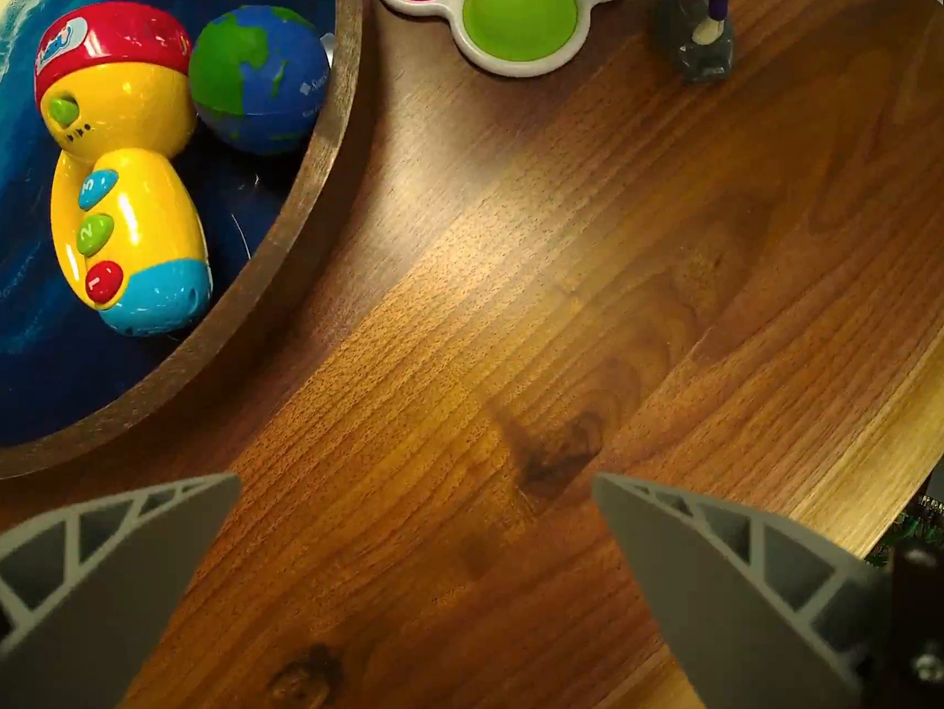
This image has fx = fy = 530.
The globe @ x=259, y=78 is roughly 2.3 inches across.
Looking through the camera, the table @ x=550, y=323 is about 10.0 inches away.
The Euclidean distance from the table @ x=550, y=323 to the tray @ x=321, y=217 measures 4.7 inches.
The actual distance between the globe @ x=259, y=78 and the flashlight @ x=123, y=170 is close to 2.8 inches.
